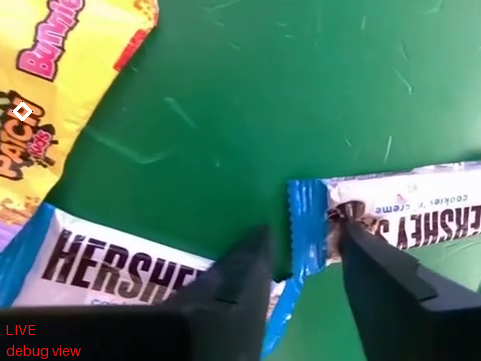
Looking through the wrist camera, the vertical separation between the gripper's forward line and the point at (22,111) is 4.5 cm up.
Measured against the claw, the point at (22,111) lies left.
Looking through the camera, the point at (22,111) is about 6.8 cm away.
